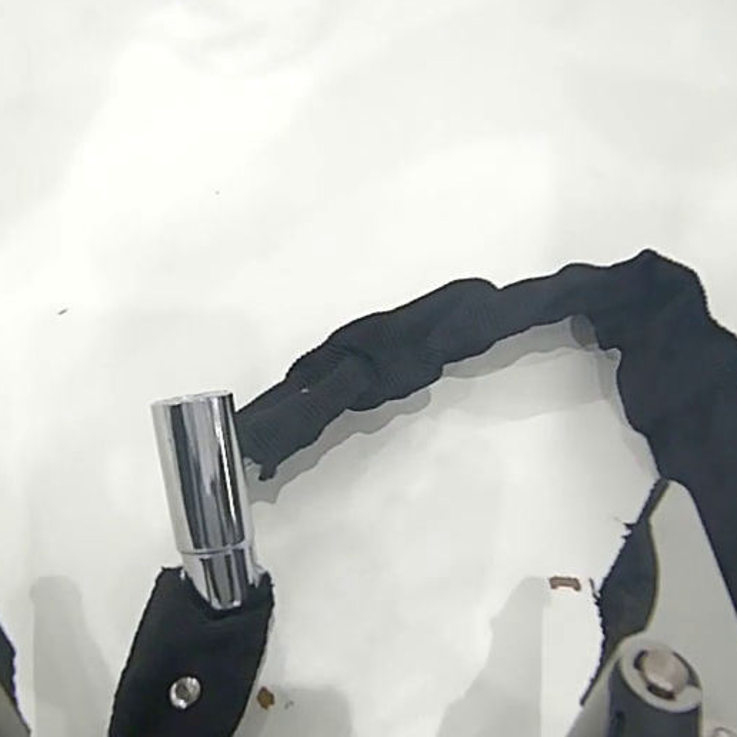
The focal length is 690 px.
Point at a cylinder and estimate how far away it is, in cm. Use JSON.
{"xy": [199, 447], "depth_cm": 15.1}
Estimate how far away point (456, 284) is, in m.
0.193
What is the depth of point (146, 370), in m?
0.209
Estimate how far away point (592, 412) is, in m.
0.195
